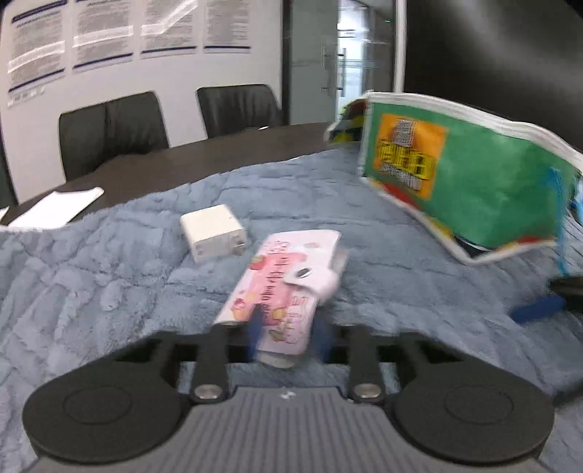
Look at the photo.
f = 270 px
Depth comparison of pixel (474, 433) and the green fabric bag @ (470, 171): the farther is the green fabric bag @ (470, 171).
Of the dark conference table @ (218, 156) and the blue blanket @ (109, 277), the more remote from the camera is the dark conference table.
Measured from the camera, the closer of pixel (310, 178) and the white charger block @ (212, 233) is the white charger block @ (212, 233).
